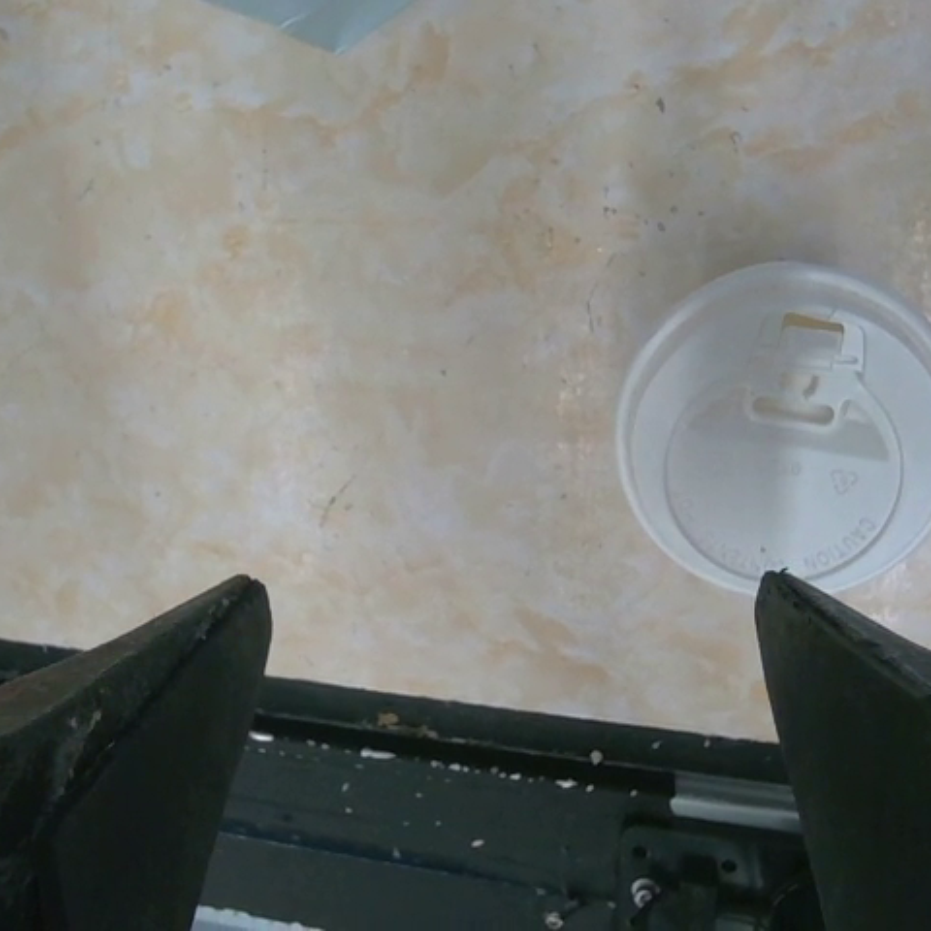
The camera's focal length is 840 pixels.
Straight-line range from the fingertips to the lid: 9.8 cm.
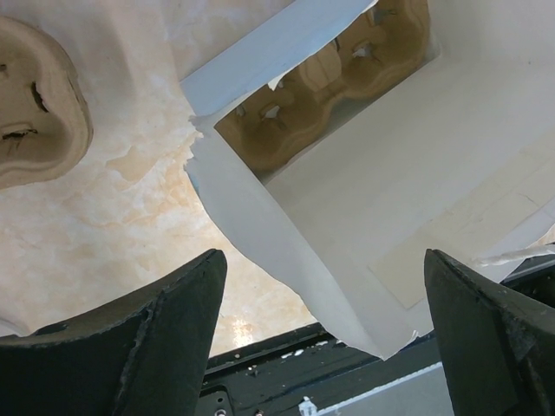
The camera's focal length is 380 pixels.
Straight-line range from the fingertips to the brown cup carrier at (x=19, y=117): 27.4 cm.
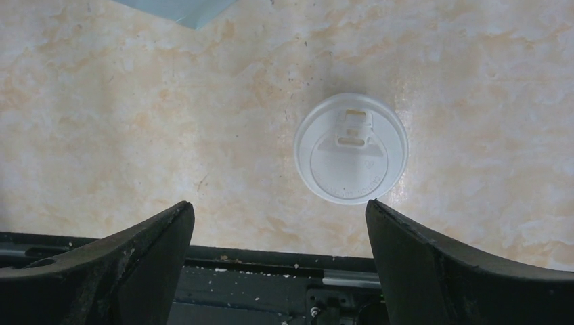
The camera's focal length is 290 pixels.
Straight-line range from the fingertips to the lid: 9.7 cm.
